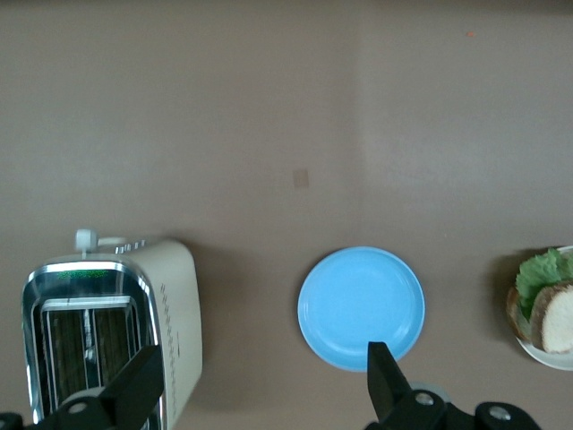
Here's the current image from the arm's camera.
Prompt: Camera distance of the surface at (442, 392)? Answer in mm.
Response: 572

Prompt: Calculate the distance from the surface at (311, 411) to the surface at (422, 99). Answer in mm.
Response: 538

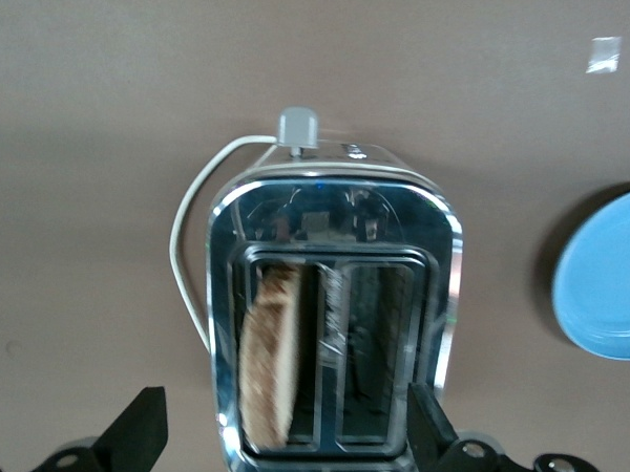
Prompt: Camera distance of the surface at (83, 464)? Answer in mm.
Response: 101

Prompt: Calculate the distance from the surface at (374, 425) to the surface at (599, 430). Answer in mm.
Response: 391

